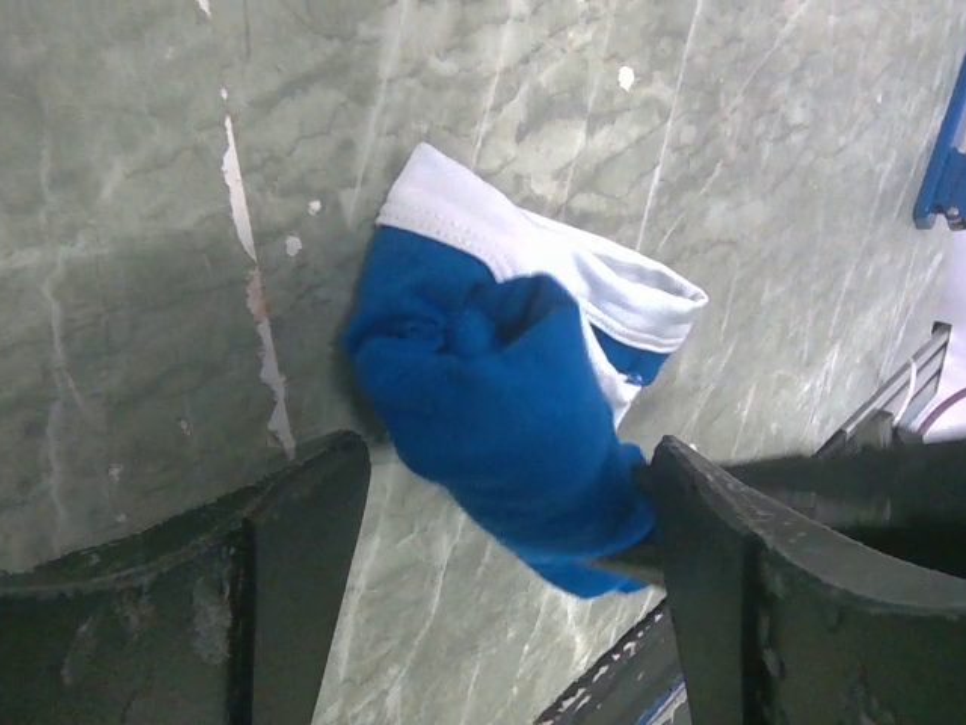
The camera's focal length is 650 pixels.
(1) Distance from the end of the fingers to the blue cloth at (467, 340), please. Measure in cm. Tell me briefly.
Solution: From the fingertips, the distance to the blue cloth at (467, 340) comes to 3.2 centimeters.
